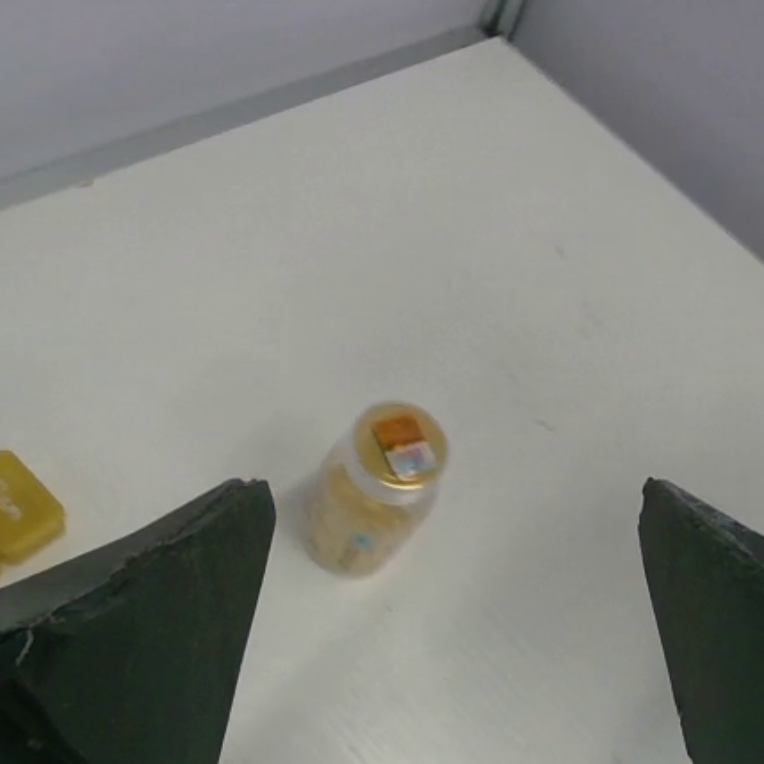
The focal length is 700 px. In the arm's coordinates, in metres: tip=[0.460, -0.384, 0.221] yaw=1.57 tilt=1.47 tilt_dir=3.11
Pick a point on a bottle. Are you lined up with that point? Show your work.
Bottle: pixel (376, 487)
Where the gripper would land, going straight down: (314, 685)
Error right in the image ~ 0.004 m
Error up in the image ~ 0.055 m
Image right, in the arm's axes = (cos(yaw), sin(yaw)) = (cos(1.57), sin(1.57)) = (0.001, 1.000)
Image up, in the arm's axes = (-sin(yaw), cos(yaw)) = (-1.000, 0.001)
Move = error right * image right + error up * image up = 0.004 * (0.001, 1.000) + 0.055 * (-1.000, 0.001) = (-0.055, 0.004) m
Goal = tip + move = (0.460, -0.384) + (-0.055, 0.004) = (0.405, -0.380) m
Length of the move = sqrt((-0.055)**2 + 0.004**2) = 0.055 m
Lined up (within 0.02 m)? 0.055 >= 0.02, so no
